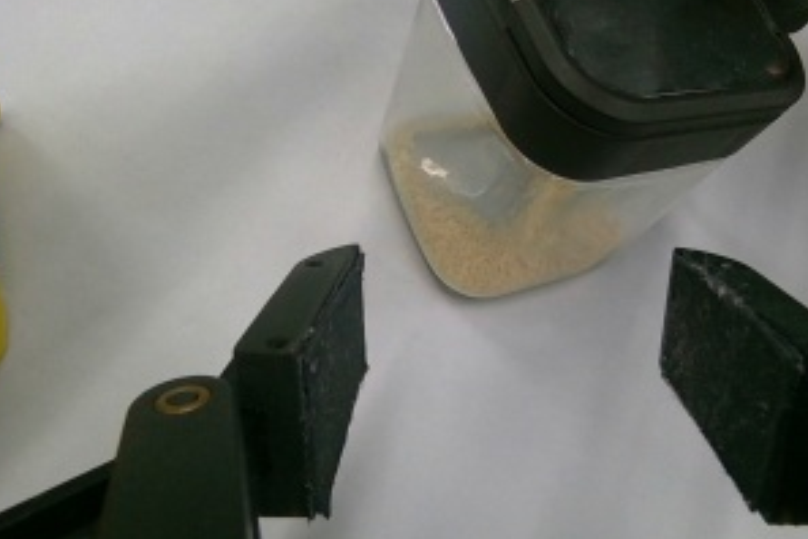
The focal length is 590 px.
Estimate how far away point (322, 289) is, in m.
0.086
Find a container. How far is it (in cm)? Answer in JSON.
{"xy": [599, 72], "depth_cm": 11.2}
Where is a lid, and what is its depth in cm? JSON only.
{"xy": [632, 55], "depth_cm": 11.8}
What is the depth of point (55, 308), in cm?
14.5
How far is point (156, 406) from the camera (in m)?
0.066
